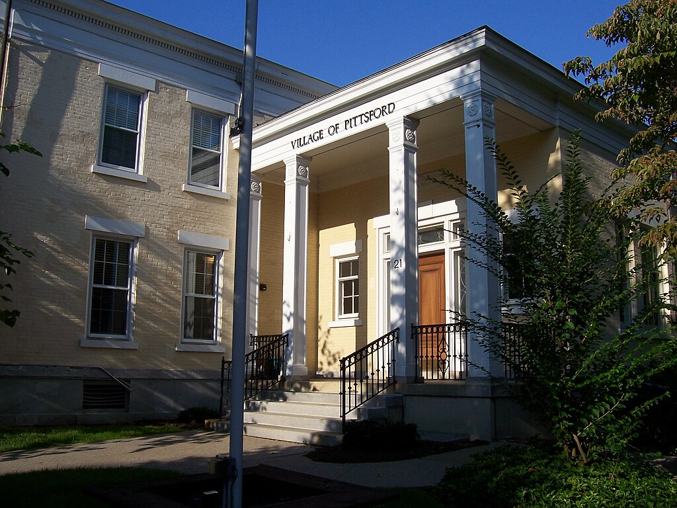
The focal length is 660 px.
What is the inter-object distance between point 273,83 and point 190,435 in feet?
29.6

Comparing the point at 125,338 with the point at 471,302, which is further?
the point at 125,338

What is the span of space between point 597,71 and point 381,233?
230 inches

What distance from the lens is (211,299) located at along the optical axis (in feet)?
48.7

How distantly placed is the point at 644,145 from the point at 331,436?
7.33 metres

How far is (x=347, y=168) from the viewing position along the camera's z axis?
15859 millimetres

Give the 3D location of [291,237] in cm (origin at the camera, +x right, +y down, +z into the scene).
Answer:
(-94, -33, 1345)

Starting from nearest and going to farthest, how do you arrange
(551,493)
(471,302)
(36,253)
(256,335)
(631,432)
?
(551,493), (631,432), (471,302), (36,253), (256,335)

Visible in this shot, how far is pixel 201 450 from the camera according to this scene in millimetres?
9492

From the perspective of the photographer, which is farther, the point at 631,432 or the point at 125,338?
the point at 125,338

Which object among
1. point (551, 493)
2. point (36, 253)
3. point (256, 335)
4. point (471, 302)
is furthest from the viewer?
point (256, 335)

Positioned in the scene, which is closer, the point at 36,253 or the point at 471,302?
the point at 471,302

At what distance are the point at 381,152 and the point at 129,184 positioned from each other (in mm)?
5414

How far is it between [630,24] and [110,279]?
10697 mm

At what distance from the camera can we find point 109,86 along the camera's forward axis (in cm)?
1407

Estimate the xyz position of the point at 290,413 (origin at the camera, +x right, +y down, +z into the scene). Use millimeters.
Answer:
(-823, 2729, 11391)

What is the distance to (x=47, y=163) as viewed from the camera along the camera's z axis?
12891 millimetres

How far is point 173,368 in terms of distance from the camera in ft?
45.8

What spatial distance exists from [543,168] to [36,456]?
960 cm

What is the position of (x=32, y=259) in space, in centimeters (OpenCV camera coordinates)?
(-574, 11, 1243)

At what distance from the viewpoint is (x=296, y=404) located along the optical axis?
11.5 metres

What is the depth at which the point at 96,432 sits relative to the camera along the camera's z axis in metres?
11.5

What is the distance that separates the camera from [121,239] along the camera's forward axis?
543 inches
